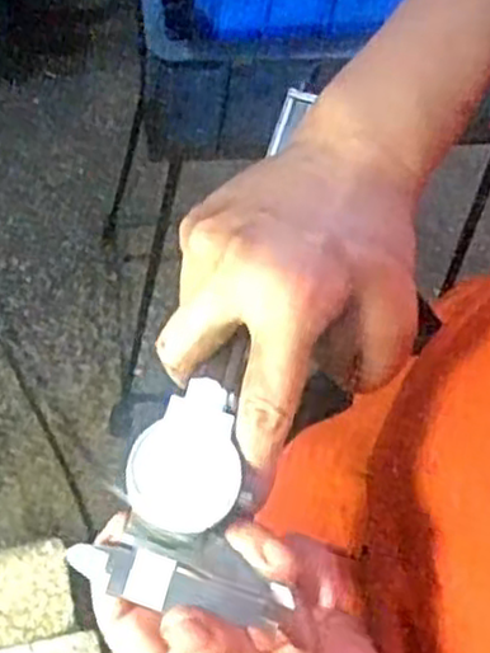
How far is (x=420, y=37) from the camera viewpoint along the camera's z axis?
0.323 metres

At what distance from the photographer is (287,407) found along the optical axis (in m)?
0.299

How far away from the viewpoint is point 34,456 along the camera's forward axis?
1.309m

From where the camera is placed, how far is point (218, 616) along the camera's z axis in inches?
11.62

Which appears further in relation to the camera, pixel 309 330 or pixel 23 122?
pixel 23 122

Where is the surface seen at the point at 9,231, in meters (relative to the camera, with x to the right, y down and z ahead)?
(-0.405, -0.161, 1.442)

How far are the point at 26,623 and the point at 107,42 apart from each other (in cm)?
114.0

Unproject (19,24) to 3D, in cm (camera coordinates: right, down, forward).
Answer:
(-39.8, -53.0, 143.2)

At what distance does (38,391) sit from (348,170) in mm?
1081

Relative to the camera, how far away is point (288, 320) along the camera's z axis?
0.958ft

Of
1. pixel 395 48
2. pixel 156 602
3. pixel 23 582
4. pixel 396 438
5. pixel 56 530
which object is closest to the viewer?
pixel 156 602

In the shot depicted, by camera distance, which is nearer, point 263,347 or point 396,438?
point 263,347

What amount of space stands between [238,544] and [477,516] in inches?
3.36

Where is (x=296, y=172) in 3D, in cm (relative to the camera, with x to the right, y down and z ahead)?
(1.9, -5.8, 31.8)

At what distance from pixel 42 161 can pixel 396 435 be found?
1.225 meters

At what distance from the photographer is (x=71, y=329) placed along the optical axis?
137.5 centimetres

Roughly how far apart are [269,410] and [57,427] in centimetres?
107.3

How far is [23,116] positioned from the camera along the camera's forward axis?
1471 mm

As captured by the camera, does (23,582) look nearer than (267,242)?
No

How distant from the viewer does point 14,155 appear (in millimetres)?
1461

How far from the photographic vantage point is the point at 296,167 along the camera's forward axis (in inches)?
12.56

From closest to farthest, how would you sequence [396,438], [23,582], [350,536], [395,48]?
[395,48] < [396,438] < [350,536] < [23,582]

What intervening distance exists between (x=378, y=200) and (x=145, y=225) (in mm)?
1112
